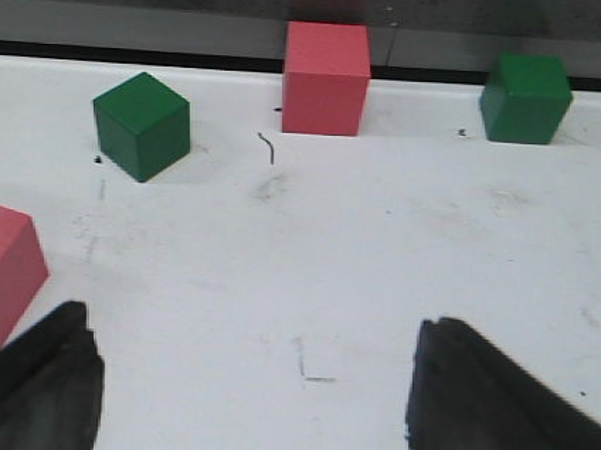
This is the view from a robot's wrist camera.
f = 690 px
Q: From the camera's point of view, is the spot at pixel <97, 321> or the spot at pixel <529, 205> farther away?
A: The spot at pixel <529, 205> is further.
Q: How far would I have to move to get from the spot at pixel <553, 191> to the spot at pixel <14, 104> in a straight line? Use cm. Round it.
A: Roughly 41 centimetres.
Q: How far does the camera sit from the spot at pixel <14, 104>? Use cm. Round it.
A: Maybe 53 centimetres.
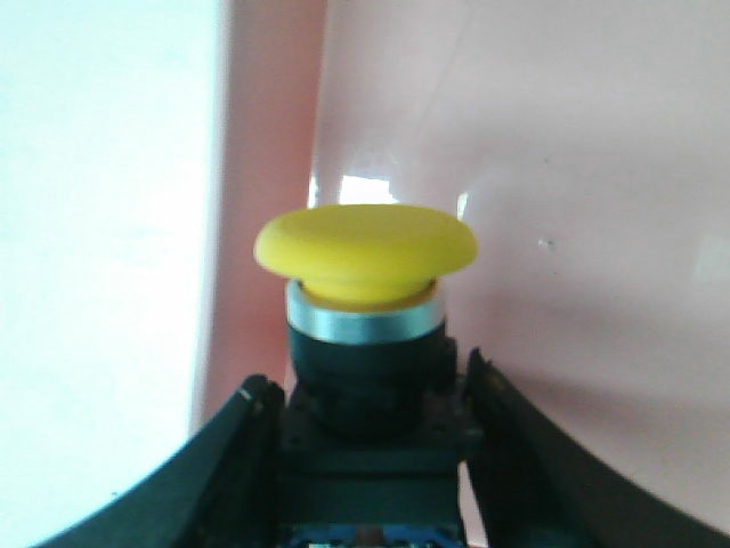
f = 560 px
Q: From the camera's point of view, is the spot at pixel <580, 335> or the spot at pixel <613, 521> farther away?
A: The spot at pixel <580, 335> is further.
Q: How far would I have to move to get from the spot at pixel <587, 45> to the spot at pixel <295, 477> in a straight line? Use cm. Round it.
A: Roughly 22 centimetres.
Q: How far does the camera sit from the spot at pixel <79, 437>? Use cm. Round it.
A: Maybe 28 centimetres.
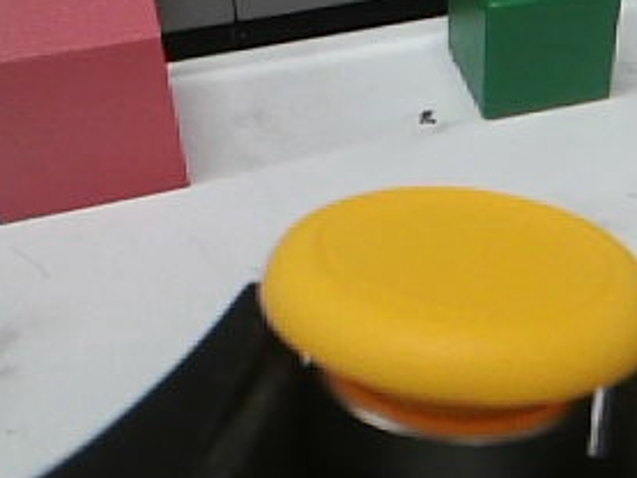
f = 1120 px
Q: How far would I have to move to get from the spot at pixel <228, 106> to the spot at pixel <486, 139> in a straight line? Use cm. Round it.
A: Roughly 9 centimetres.
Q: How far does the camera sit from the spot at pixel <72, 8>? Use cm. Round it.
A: Maybe 35 centimetres.
